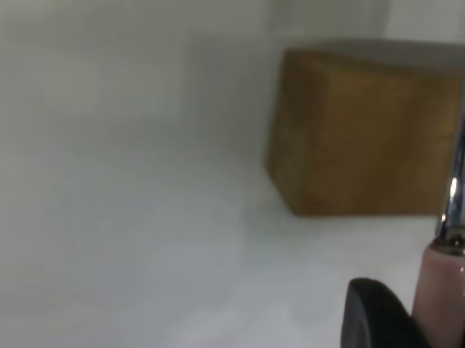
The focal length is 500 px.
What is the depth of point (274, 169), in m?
0.138
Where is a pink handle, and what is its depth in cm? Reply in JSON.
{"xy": [442, 304], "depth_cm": 9.7}
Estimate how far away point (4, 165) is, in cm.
13.3
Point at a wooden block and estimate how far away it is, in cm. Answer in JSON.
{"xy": [358, 132], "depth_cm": 11.4}
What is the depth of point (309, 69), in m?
0.118
